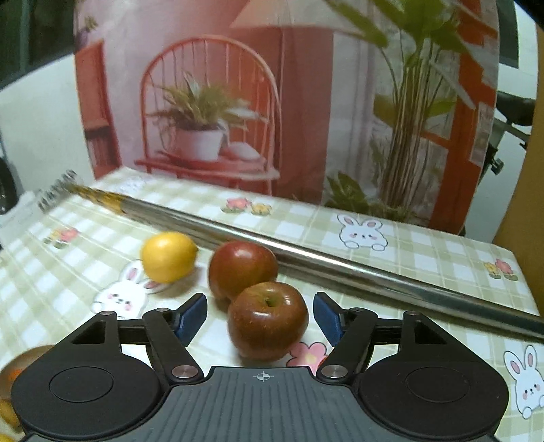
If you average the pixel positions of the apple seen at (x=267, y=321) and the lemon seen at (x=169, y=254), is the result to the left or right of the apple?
Left
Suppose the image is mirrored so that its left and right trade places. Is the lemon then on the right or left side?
Right
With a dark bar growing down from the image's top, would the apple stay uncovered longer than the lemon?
Yes
